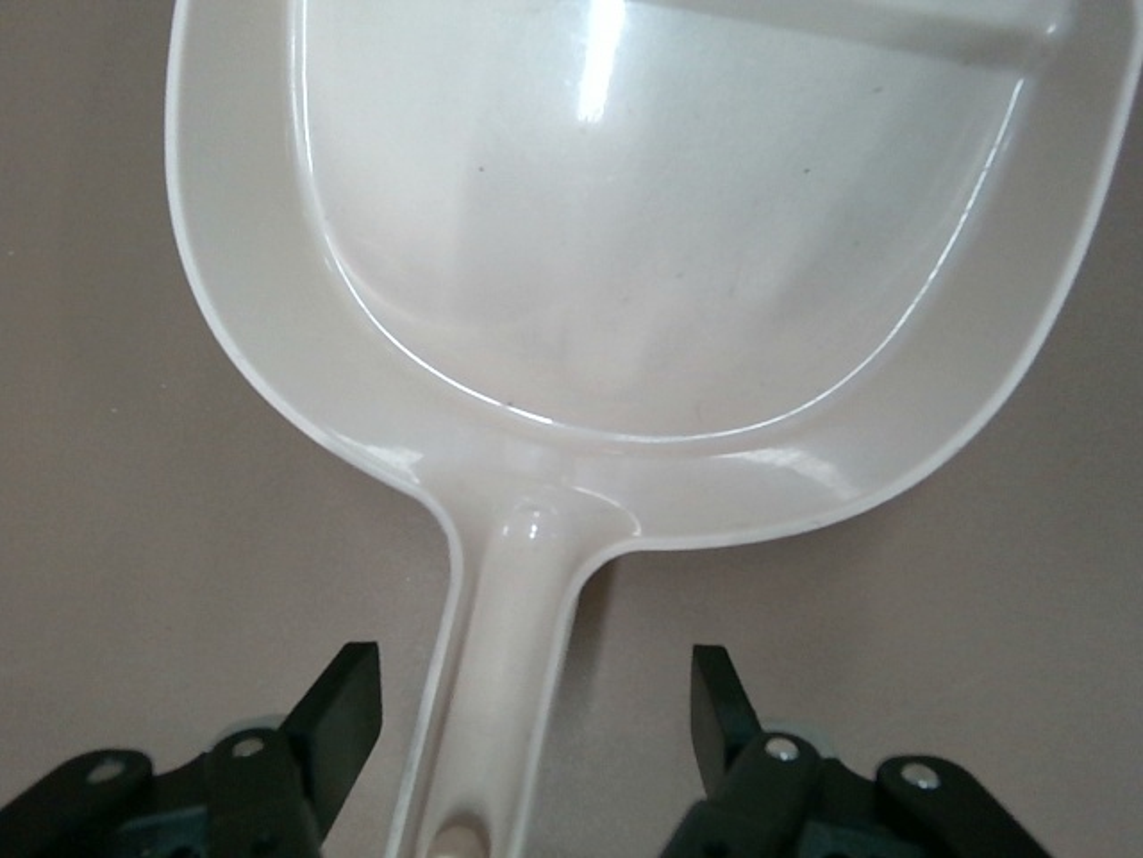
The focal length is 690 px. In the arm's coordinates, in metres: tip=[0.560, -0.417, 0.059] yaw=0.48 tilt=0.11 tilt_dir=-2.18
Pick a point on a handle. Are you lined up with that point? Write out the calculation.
Handle: pixel (522, 563)
Going straight down, the gripper lands at: (545, 661)
Error right in the picture ≈ -0.006 m
Error up in the picture ≈ 0.026 m
Picture right, in the arm's axes = (cos(yaw), sin(yaw)) = (cos(0.48), sin(0.48)) = (0.887, 0.462)
Picture up, in the arm's axes = (-sin(yaw), cos(yaw)) = (-0.462, 0.887)
Move = error right * picture right + error up * picture up = -0.006 * (0.887, 0.462) + 0.026 * (-0.462, 0.887) = (-0.017, 0.020) m
New position = tip + move = (0.560, -0.417) + (-0.017, 0.020) = (0.543, -0.397) m
Distance to move = sqrt((-0.017)^2 + 0.020^2) = 0.026 m
Lined up (within 0.02 m)? 0.026 >= 0.02, so no
